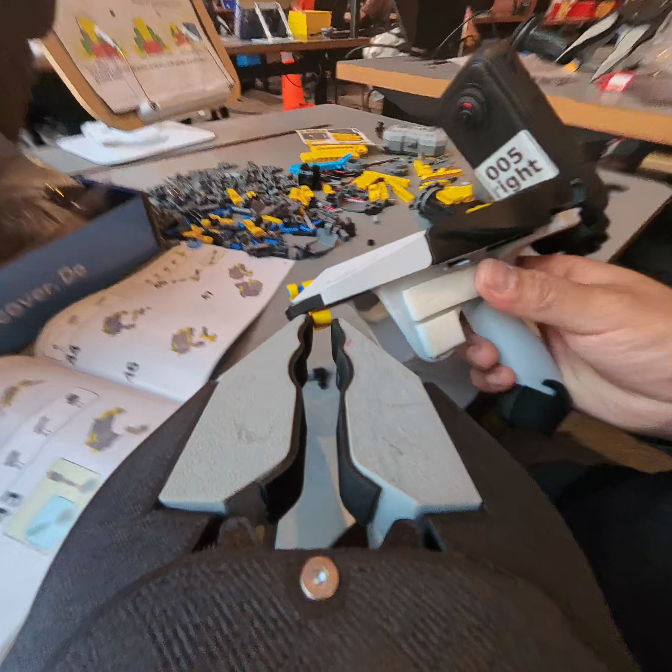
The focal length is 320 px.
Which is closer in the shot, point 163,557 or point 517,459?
point 163,557

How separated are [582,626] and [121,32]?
2.219 feet

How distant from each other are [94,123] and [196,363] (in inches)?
22.72

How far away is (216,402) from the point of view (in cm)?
8.6

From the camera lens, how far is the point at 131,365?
0.675 ft

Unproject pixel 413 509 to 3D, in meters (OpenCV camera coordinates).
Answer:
(0.015, 0.034, 0.062)

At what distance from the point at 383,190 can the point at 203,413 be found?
0.434m

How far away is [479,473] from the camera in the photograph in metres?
0.070

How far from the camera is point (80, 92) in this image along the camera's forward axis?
0.389 meters

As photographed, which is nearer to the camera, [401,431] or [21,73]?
[401,431]

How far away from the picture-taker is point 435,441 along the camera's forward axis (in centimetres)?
7.7

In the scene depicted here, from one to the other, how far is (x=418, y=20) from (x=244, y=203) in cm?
88.0

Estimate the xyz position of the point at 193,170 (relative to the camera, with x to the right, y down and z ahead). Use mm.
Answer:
(-204, -233, 467)

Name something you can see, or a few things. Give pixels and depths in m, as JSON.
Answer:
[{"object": "dark blue box", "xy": [41, 282], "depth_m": 0.223}, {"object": "tiny dark pin", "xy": [318, 376], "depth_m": 0.214}]

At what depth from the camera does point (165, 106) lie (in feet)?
1.517

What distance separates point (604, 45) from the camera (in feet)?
2.544

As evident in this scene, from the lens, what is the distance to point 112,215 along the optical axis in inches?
10.39

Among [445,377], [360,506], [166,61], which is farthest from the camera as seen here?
[166,61]
